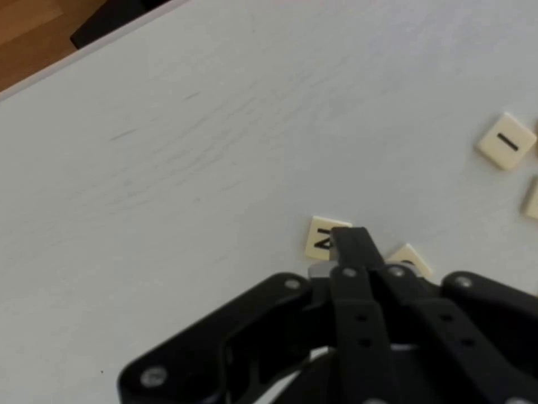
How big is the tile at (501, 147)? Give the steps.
True span ≈ 1.9 cm
Endpoints: (491, 160), (521, 124)
Span in the image = √((521 - 491)² + (160 - 124)²) = 47 px
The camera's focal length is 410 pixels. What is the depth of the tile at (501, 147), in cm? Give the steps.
Distance from the camera = focal length · true span / span in the image = 410 · 1.9 / 47 = 16.6 cm
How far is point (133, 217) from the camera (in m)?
0.195
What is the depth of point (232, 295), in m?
0.198
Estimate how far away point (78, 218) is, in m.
0.197
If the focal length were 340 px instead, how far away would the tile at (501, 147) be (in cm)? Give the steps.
Distance from the camera = focal length · true span / span in the image = 340 · 1.9 / 47 = 13.7 cm
